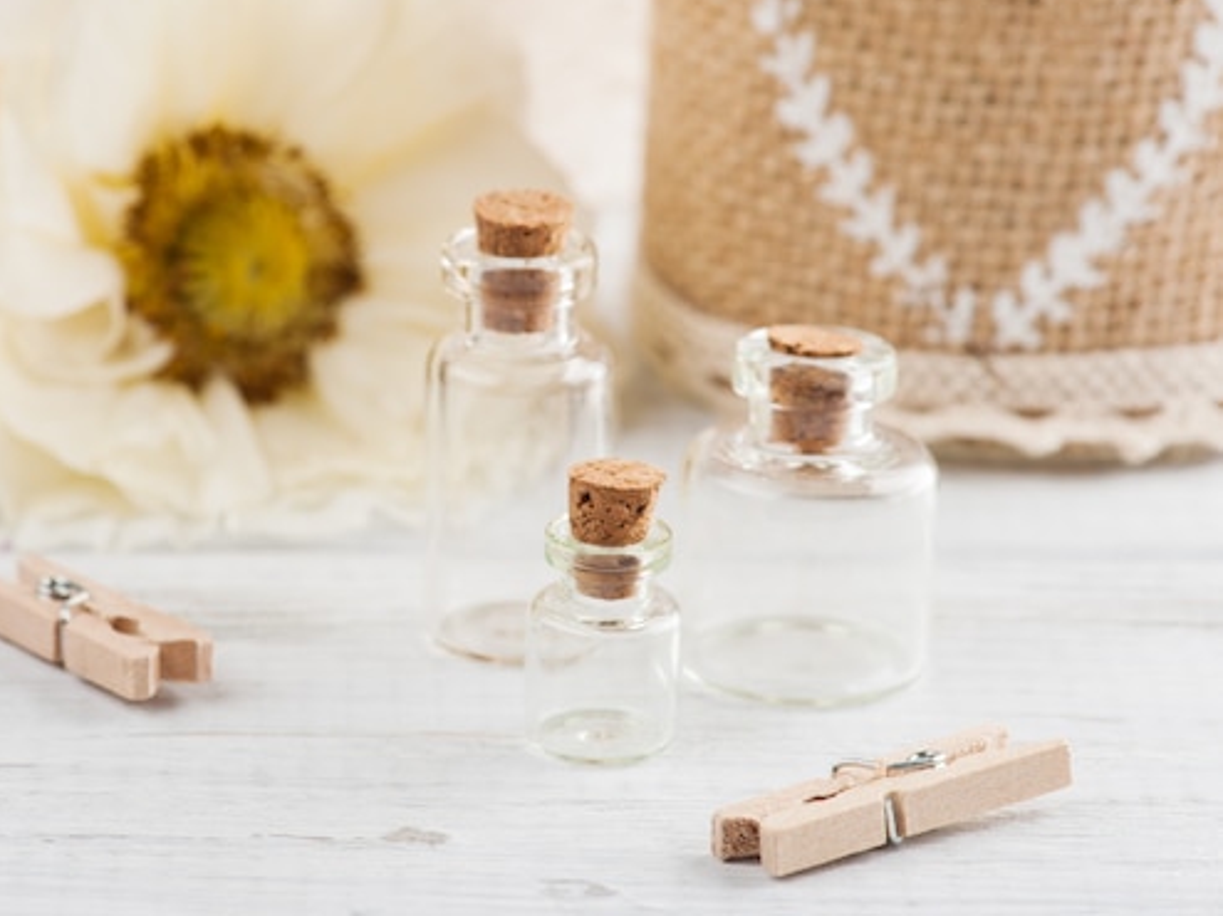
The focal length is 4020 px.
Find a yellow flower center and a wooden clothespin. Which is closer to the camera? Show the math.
Yellow flower center: pixel (236, 258), depth ≈ 39.4 cm
Wooden clothespin: pixel (890, 800), depth ≈ 32.0 cm
Comparison: 32.0 < 39.4
Closer to the camera: wooden clothespin
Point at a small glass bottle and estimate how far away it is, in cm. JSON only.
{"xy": [506, 414], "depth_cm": 36.3}
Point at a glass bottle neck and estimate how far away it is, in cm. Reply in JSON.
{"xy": [813, 427], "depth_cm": 34.8}
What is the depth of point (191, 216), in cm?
39.2
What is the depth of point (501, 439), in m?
0.368
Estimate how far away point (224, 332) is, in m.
0.394
